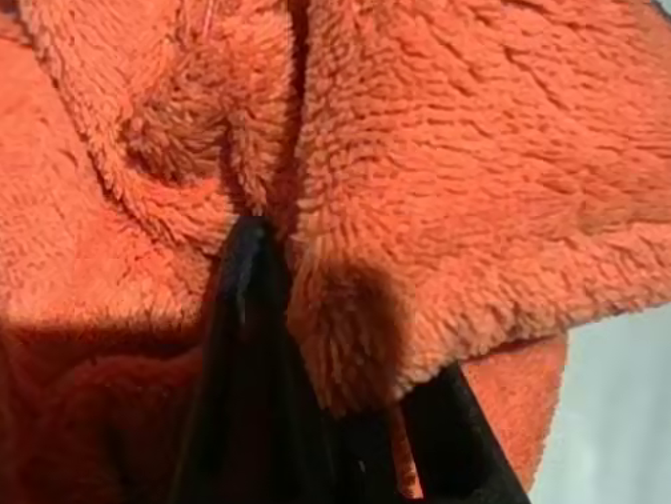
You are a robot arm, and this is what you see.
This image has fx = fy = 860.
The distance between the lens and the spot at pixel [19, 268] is 0.124 m.
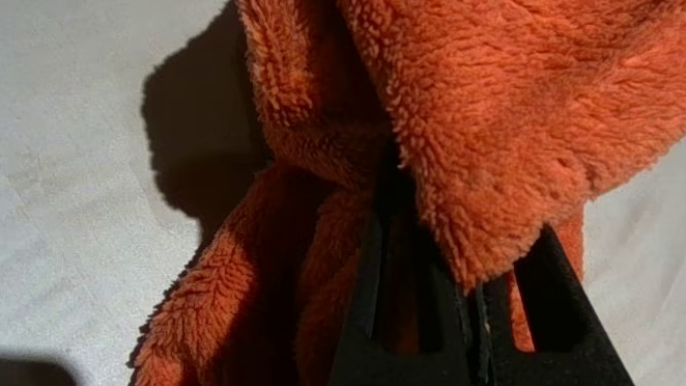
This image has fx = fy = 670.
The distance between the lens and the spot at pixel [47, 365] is 0.148 m.
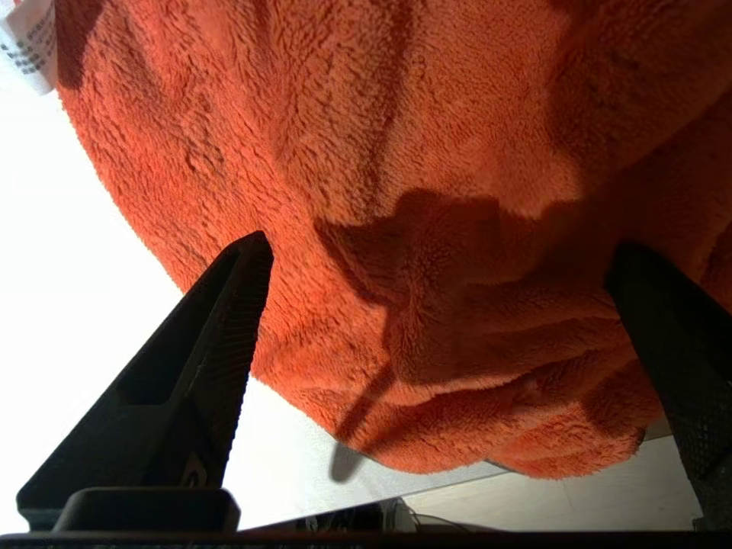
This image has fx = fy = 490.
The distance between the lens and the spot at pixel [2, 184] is 0.206 m.
